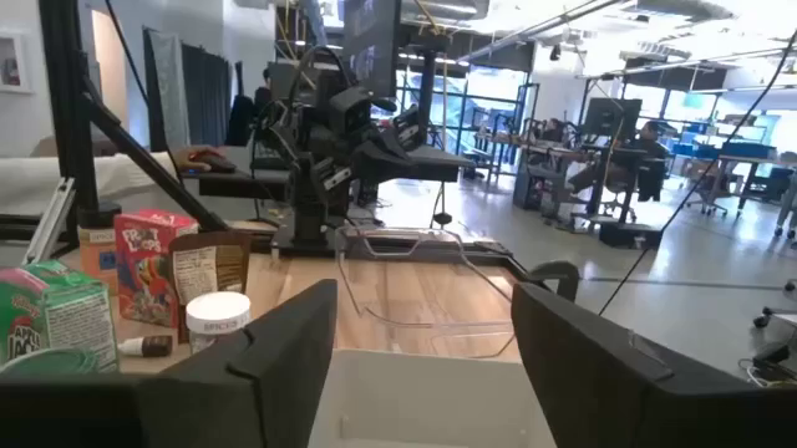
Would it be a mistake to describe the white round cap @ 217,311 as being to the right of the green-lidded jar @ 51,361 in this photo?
no
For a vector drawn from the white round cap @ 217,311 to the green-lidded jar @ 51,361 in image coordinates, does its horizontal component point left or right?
left
